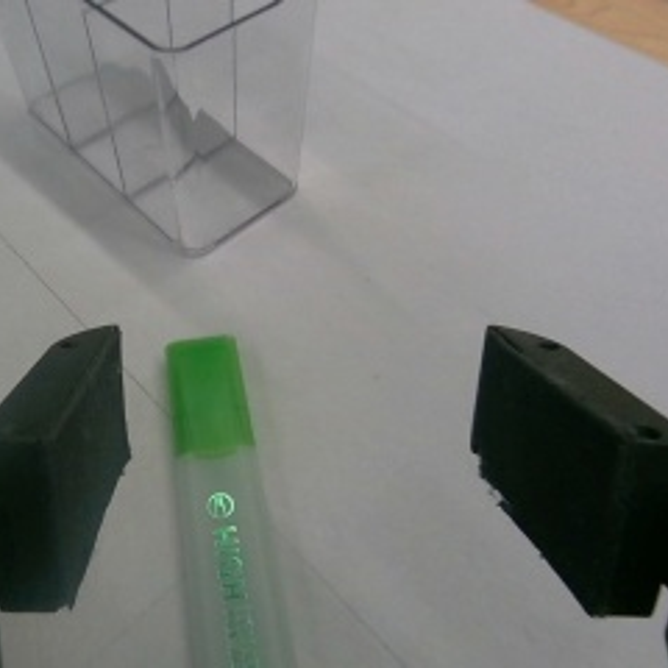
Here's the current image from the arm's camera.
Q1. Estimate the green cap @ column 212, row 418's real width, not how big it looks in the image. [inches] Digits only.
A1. 0.8

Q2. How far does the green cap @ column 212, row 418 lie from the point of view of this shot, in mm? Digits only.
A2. 182

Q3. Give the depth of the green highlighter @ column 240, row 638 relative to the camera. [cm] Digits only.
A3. 15.0

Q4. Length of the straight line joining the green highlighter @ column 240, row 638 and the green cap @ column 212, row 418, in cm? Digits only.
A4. 6.0

